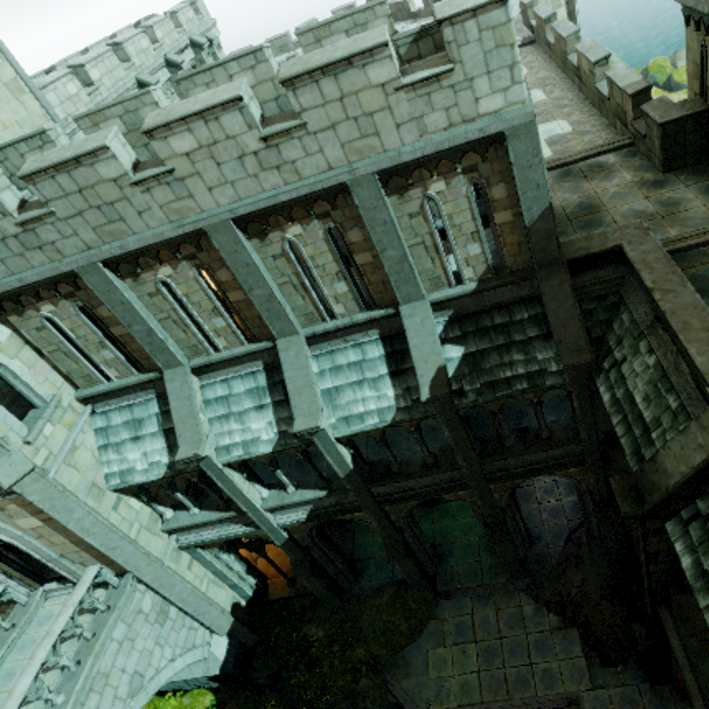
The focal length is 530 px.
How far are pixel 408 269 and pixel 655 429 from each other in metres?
5.86

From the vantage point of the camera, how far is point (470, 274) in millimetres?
11816

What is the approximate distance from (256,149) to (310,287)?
3500 millimetres

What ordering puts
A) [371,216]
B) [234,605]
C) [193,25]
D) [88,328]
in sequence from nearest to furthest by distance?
[371,216] → [88,328] → [234,605] → [193,25]

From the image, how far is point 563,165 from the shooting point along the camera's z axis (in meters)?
15.1

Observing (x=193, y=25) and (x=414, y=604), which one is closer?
(x=414, y=604)

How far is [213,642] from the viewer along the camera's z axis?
18723 millimetres

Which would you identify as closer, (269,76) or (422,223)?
(422,223)

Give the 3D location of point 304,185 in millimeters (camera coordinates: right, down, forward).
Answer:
(-968, -3383, 10282)

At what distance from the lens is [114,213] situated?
11.1 meters

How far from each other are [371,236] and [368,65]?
11.3 feet

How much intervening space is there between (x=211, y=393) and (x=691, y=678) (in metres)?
12.2

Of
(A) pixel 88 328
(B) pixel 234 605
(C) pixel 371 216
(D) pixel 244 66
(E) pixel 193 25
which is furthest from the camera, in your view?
(E) pixel 193 25

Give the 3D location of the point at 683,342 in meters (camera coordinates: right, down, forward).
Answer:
(5.73, -0.22, 8.65)

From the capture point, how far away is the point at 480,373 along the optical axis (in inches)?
491

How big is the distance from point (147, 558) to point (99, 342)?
6295mm

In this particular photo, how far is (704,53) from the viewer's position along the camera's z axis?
1103cm

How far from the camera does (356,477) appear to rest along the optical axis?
14789 millimetres

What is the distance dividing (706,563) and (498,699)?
34.5 feet

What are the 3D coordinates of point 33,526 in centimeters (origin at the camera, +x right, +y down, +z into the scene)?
(-792, 417, 1481)

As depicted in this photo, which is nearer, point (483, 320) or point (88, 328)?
point (483, 320)

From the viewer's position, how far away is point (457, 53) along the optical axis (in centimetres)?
838

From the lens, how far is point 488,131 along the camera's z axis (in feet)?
30.2
